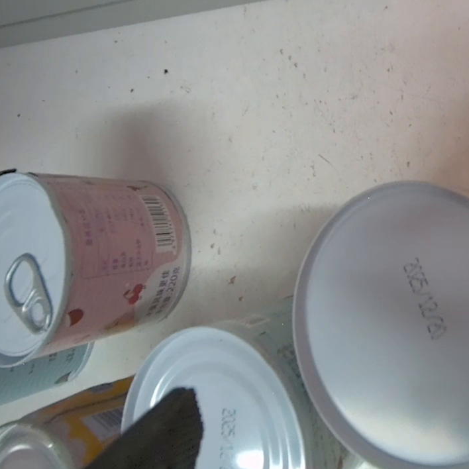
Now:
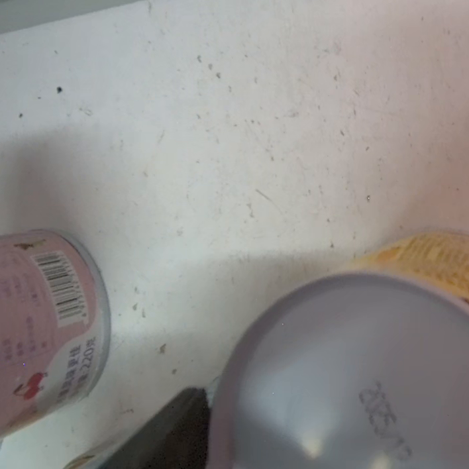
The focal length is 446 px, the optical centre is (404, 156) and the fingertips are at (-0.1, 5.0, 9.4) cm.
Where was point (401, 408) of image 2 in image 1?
[432, 276]
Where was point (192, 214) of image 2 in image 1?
[265, 173]
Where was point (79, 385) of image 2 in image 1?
[163, 304]
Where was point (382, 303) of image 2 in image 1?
[424, 202]
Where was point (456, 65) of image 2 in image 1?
out of view
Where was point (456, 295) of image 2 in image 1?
out of view
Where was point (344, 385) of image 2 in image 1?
[393, 259]
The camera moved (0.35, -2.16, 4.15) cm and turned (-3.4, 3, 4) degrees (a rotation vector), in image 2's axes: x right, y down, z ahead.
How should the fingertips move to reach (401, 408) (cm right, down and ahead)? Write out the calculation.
In image 1: (432, 276)
Lens distortion: small
Without the rotation = (432, 276) rotated by (3.4, -3, -4) degrees = (416, 246)
Shift in y = 246 − 408 = -162 px
Pixels from centre = 246 − 156 = 90 px
Depth = (focal length × move down − pixels from centre × move ahead) / shift = (446 × (-2.16) − 90 × 4.15) / (-162) = (-963.36 − 373.5) / (-162) = -1336.86 / (-162) = 8.3 cm
Right of the camera ≈ -0.1 cm
Down from the camera ≈ 4.4 cm
From the fingertips = (right, down, depth) − fingertips = (-0.1, 4.4, 8.3) − (-0.1, 5.0, 9.4) = (0.0, -0.6, -1.1) cm
Between the fingers? maybe
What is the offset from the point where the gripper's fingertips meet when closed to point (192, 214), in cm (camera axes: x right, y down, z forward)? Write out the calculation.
In image 1: (265, 173)
Lens distortion: small
Without the rotation = (265, 173) rotated by (3.4, -3, -4) degrees = (240, 157)
Shift in y = 157 − 214 = -57 px
Pixels from centre = 157 − 156 = 1 px
Depth = (focal length × move down − pixels from centre × move ahead) / shift = (446 × (-2.16) − 1 × 4.15) / (-57) = (-963.36 − 4.15) / (-57) = -967.51 / (-57) = 17.0 cm
Right of the camera = (x − centre x) × depth / focal length = (192 − 404) × 17.0 / 446 = -8.1 cm
Down from the camera = (y − centre y) × depth / focal length = (214 − 156) × 17.0 / 446 = 2.2 cm
From the fingertips = (right, down, depth) − fingertips = (-8.1, 2.2, 17.0) − (-0.1, 5.0, 9.4) = (-8.0, -2.8, 7.6) cm
Between the fingers? no
